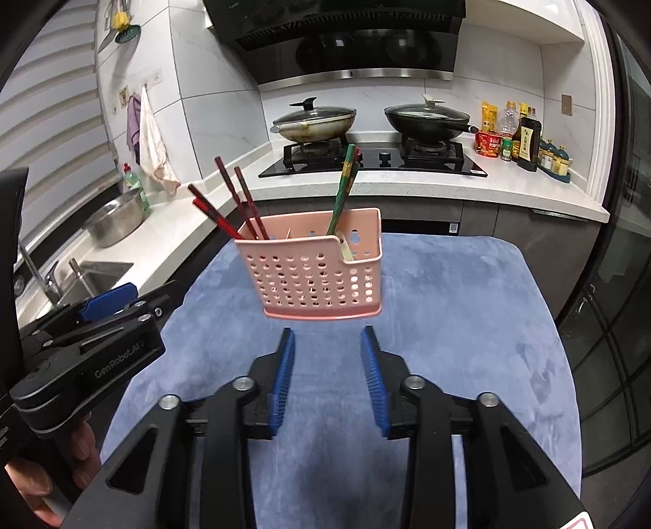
What's the distance from my viewpoint to the point at x=464, y=231? Answer in inches.

26.6

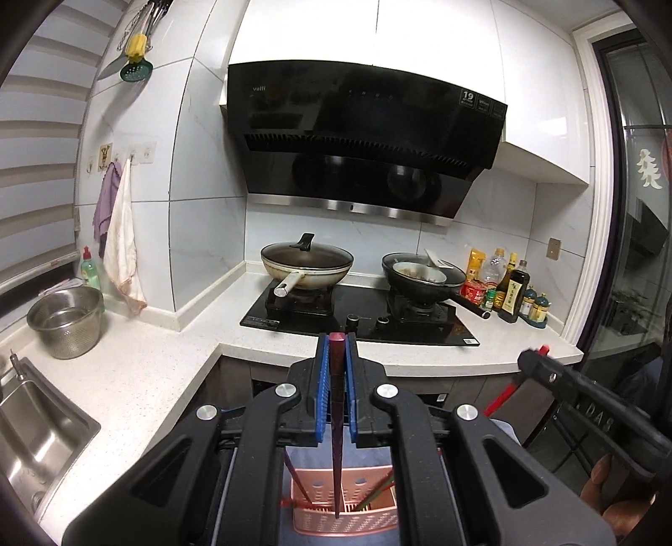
What's the distance from my viewpoint to the point at x=171, y=284? Answer in inches.

23.1

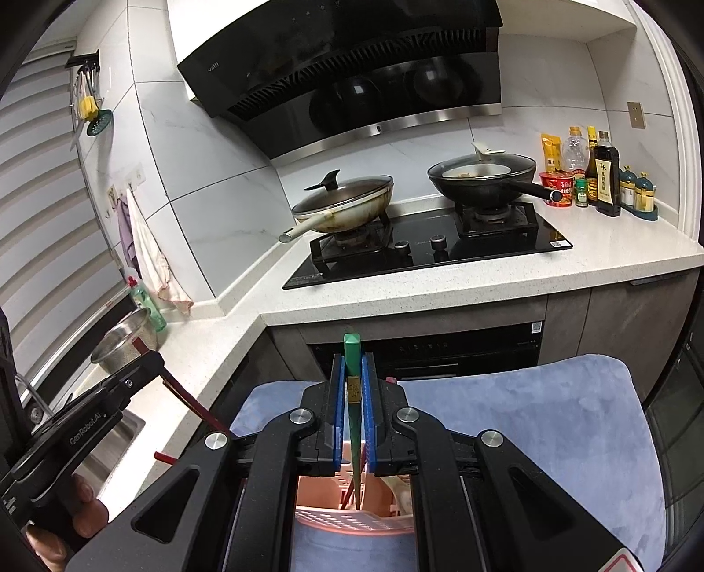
What's the distance from my viewpoint to the point at x=567, y=409? Answer in inches.

10.3

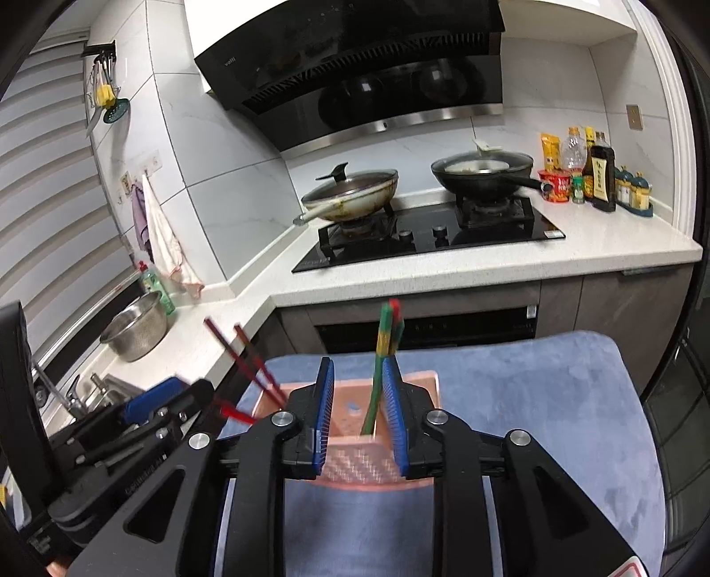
What's the distance from my viewpoint to the point at x=578, y=187? Answer in inches.

26.2

